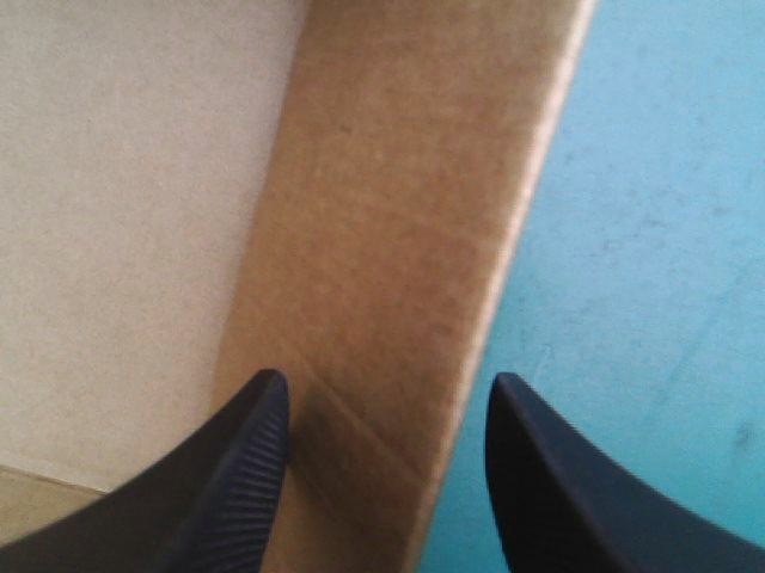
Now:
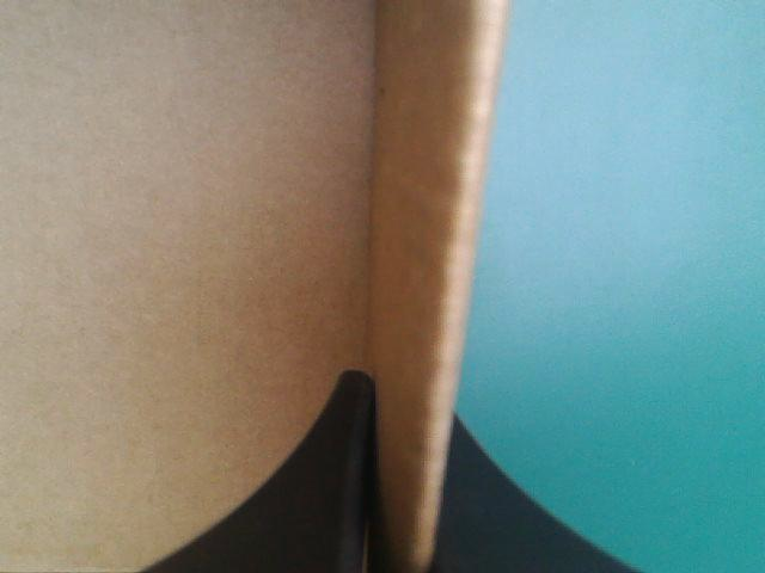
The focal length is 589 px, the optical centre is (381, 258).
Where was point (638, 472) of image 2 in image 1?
out of view
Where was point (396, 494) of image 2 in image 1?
on the gripper
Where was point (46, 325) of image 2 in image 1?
out of view
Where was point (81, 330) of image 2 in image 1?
out of view
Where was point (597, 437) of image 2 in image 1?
out of view
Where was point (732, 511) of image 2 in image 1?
out of view
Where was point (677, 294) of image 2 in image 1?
out of view
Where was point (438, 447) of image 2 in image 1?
moved
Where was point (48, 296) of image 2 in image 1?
out of view
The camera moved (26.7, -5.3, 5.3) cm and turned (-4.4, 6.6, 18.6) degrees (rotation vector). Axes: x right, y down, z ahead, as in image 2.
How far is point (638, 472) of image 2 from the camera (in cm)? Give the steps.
In image 1: out of view, so can't triangulate
Depth by eye ≈ 19.9 cm
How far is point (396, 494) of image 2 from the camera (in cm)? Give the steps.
In image 1: it moves with the camera, so can't triangulate
Depth by eye ≈ 7.7 cm
